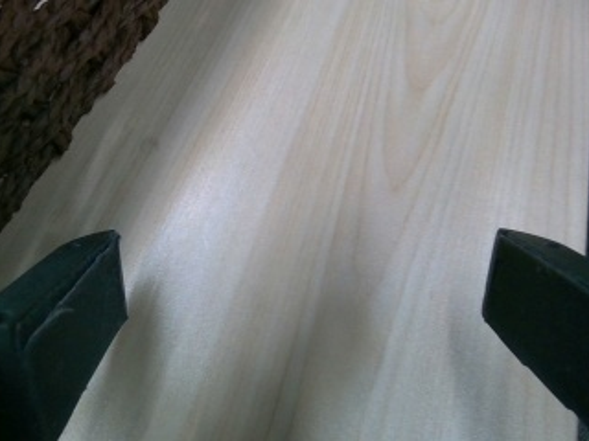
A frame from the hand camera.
When you look at this picture and think about how far things are from the camera, which would you say is nearer, the spot at pixel (x=345, y=401) or the spot at pixel (x=243, y=52)?

spot at pixel (x=345, y=401)

Tell me how far into the scene the spot at pixel (x=194, y=100) sits, measured from the camera. Use centimeters. A rough figure will do.

13

how far away is the spot at pixel (x=289, y=311) from the camera in this shot
Use centimeters. A rough figure will do.

12

what is distance of the spot at pixel (x=242, y=418) to the camera
Use centimeters. A rough figure will do.

10

what's the real distance the spot at pixel (x=289, y=311) to the spot at pixel (x=345, y=401)
Use centimeters. A rough figure will do.

3

Which one is less deep in the scene, the spot at pixel (x=448, y=190) or the spot at pixel (x=531, y=408)?

spot at pixel (x=531, y=408)

Judging from the image, how far is the spot at pixel (x=448, y=190) from the spot at pixel (x=242, y=418) in centimeters? A rough figure will do.

10

